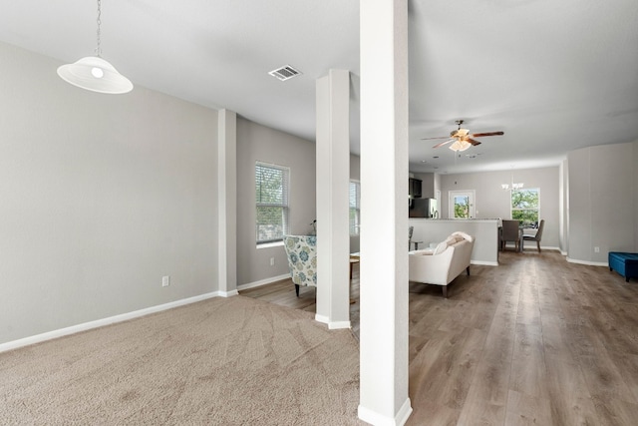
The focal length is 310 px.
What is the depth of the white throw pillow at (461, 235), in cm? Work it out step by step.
Edges: (451, 233), (473, 240)
Actual size ≈ 37.5 cm
Size in the image = √((473 − 451)² + (240 − 233)²) = 23 px
Depth = focal length × actual size ÷ size in the image = 310 × 37.5 ÷ 23 = 505.4 cm
